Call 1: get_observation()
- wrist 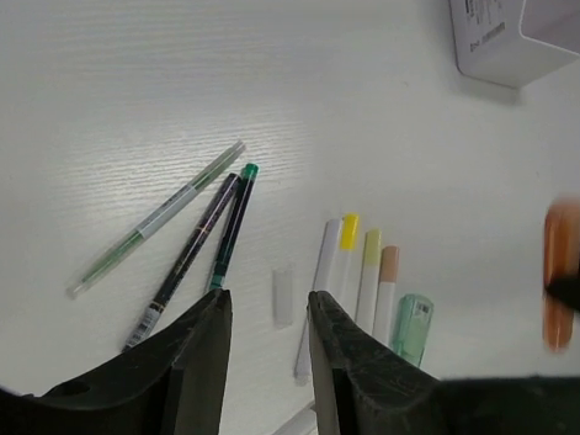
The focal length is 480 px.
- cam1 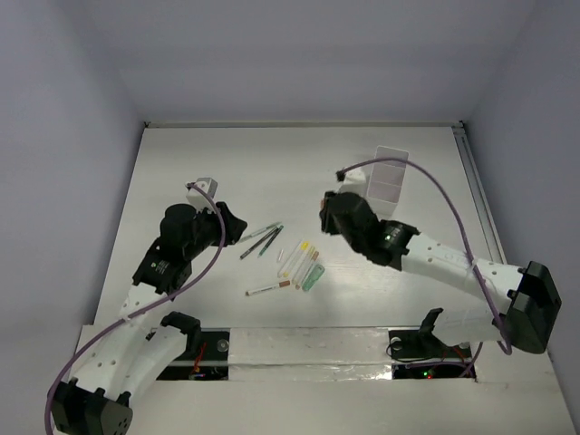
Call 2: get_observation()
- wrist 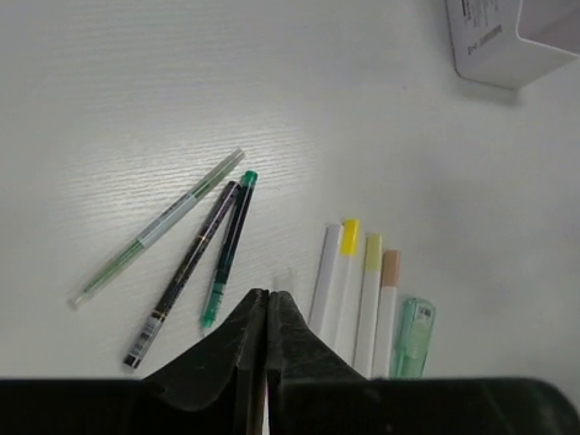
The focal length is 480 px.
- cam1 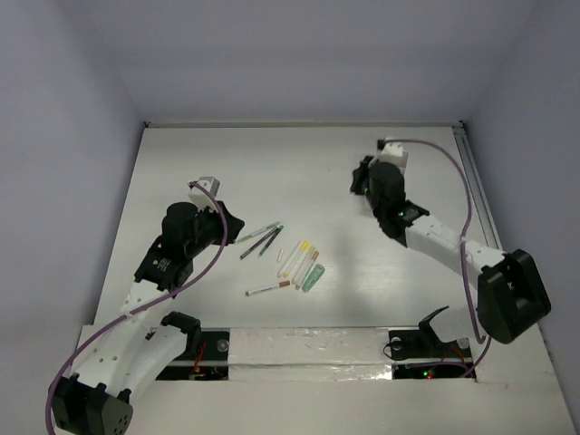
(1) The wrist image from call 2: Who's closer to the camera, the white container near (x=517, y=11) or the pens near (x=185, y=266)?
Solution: pens
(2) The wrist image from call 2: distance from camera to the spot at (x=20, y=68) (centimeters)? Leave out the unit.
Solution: 30.4
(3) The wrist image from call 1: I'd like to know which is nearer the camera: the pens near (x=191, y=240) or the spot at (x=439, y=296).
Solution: pens near (x=191, y=240)
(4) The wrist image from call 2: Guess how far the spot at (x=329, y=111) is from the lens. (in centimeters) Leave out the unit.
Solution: 40.1
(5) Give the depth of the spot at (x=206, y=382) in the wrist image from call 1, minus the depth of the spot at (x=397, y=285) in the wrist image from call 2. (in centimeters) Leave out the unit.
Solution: -27.6
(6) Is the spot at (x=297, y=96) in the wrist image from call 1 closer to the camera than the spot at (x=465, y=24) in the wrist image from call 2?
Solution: Yes.
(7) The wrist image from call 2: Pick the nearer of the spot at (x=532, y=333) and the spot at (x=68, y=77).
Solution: spot at (x=68, y=77)
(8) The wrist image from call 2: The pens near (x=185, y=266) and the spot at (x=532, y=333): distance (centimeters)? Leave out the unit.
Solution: 32.9
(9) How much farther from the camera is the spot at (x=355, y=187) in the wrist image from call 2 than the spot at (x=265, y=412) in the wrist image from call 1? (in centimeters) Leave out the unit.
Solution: 7.7
